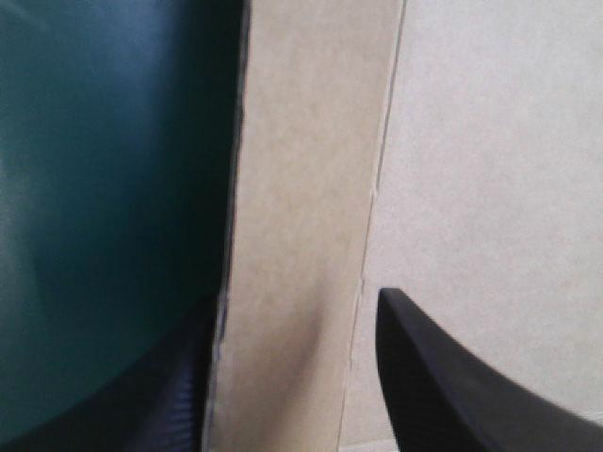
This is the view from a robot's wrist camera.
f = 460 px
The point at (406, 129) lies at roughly 6.6 in from the camera.
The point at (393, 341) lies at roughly 4.0 in from the camera.
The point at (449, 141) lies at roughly 7.0 in from the camera.
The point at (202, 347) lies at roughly 3.7 in from the camera.
